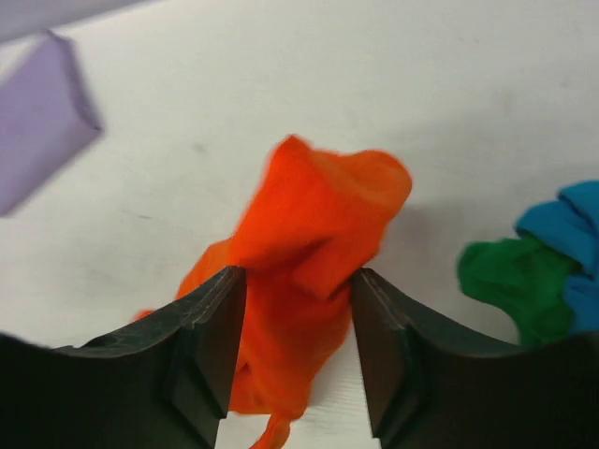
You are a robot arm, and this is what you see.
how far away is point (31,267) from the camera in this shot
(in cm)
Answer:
Around 60.6 centimetres.
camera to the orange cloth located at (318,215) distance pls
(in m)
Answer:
Around 0.144 metres.
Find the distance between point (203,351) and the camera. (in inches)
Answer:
Around 3.4 inches.
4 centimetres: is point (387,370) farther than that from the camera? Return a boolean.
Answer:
True
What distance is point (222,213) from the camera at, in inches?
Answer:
Around 19.5 inches.
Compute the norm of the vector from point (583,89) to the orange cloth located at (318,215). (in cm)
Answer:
Around 38.9 centimetres.
